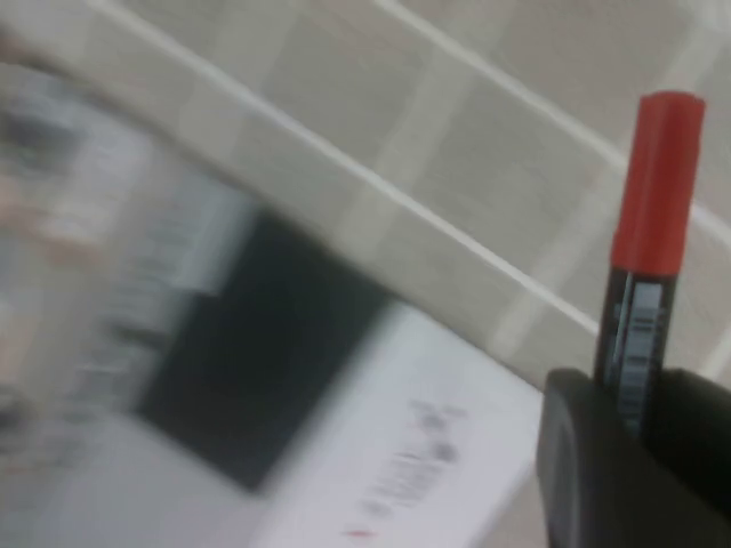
Is the pen near (650, 230) further away from the camera than pixel (423, 321)?
No

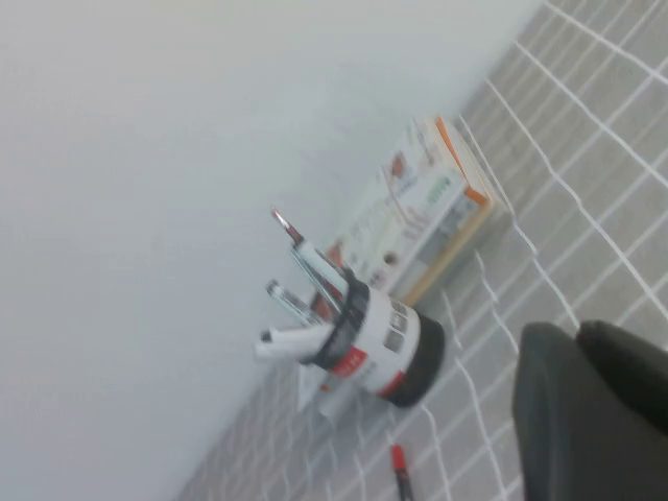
Is pixel (295, 169) further away from the camera than the holder near (385, 346)?
Yes

